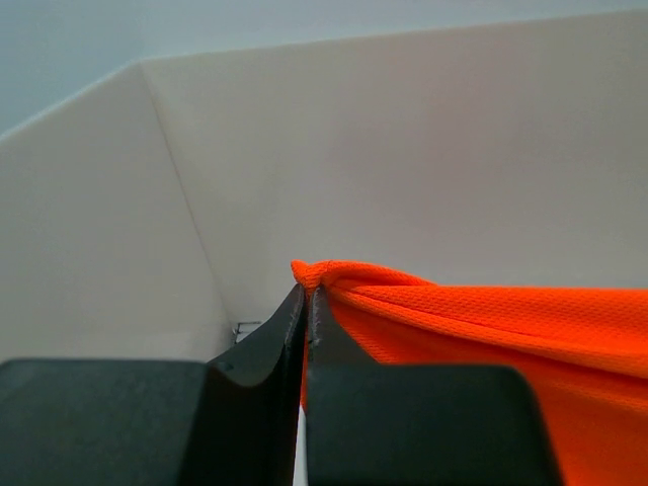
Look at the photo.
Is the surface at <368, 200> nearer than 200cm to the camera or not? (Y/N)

Y

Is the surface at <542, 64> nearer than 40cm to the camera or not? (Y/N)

N

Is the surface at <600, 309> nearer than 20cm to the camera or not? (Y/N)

Y

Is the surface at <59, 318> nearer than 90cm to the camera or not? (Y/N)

Y

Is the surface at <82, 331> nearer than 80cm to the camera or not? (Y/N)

Y

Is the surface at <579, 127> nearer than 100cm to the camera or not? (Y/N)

Y

